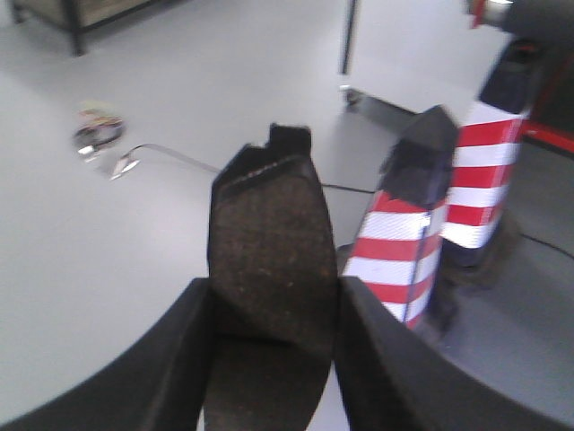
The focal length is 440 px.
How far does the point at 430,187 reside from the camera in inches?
32.24

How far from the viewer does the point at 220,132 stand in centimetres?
182.6

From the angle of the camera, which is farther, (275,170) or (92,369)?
(92,369)

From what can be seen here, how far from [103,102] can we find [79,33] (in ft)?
1.644

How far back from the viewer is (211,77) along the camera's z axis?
2.127 meters

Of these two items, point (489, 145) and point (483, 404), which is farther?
point (489, 145)

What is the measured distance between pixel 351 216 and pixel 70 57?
1697mm

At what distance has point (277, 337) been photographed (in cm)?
12.1

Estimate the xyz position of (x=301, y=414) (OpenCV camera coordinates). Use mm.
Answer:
(7, 61, 123)

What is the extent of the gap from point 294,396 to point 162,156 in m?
1.667

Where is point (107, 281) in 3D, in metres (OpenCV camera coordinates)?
(-0.500, 0.253, 1.313)

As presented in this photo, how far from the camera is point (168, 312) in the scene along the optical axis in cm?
10.7

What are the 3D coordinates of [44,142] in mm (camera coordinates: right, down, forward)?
(-926, -215, 1776)

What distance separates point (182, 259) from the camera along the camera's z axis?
53.89 inches

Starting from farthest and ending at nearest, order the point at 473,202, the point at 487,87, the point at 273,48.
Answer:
the point at 273,48, the point at 473,202, the point at 487,87

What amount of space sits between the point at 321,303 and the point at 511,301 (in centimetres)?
135.4

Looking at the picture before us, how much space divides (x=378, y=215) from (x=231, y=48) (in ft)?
5.555

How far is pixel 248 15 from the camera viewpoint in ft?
8.538

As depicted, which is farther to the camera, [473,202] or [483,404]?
[473,202]

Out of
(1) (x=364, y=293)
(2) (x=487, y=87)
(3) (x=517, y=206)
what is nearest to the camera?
(1) (x=364, y=293)

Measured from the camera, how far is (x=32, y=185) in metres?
1.605

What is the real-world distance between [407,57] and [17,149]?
153.4 centimetres

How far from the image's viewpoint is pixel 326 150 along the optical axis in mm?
1745
